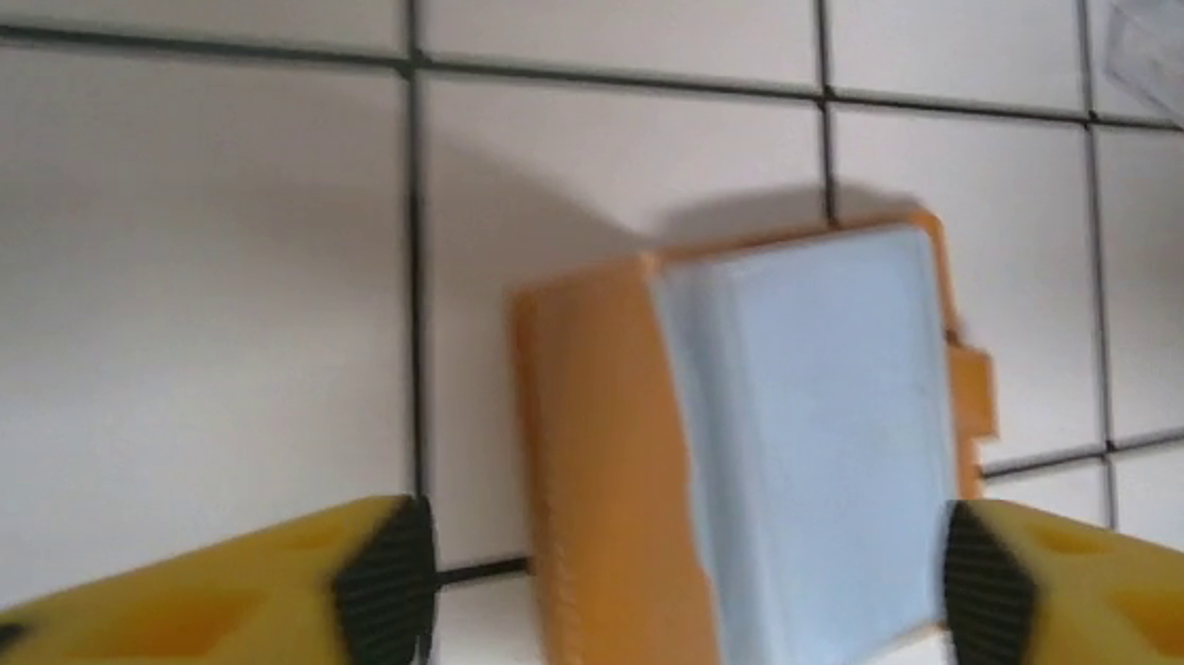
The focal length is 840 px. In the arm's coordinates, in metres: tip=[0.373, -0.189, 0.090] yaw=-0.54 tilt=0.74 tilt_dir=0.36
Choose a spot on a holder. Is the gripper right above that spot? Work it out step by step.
Holder: pixel (604, 526)
Where the gripper would land: (479, 440)
Offset right in the picture ≈ 0.020 m
Offset up in the picture ≈ -0.015 m
Picture right, in the arm's axes = (cos(yaw), sin(yaw)) = (cos(-0.54), sin(-0.54)) = (0.858, -0.514)
Picture up, in the arm's axes = (-sin(yaw), cos(yaw)) = (0.514, 0.858)
Move = offset right × picture right + offset up × picture up = 0.020 × (0.858, -0.514) + (-0.015) × (0.514, 0.858) = (0.009, -0.023) m
Target = tip + move = (0.373, -0.189) + (0.009, -0.023) = (0.382, -0.212) m
Length of the move = √(0.009² + (-0.023)²) = 0.025 m
Lined up (within 0.02 m)? 0.025 ≥ 0.02, so no
